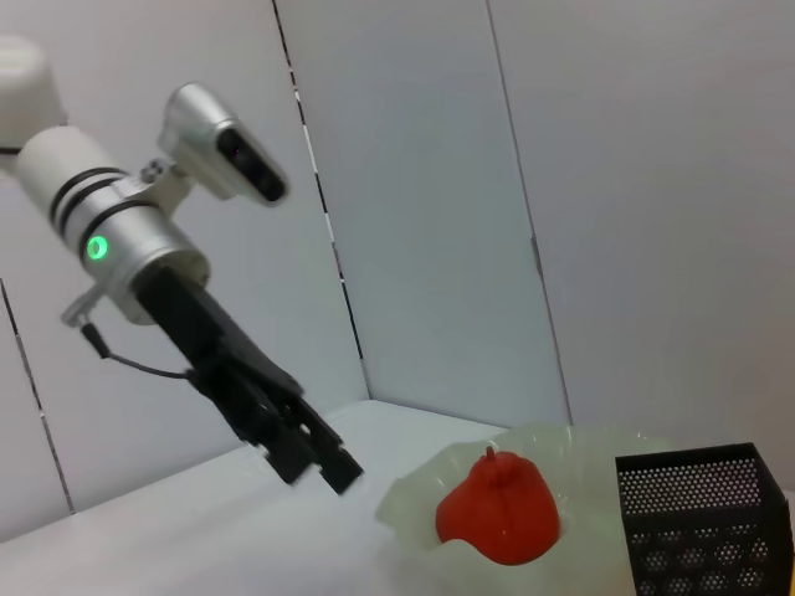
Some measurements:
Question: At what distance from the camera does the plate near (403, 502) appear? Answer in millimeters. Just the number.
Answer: 566

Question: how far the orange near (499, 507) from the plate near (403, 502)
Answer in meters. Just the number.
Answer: 0.077

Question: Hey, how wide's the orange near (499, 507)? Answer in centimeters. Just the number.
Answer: 7.9

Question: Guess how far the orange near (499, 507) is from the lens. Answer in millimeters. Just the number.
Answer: 532

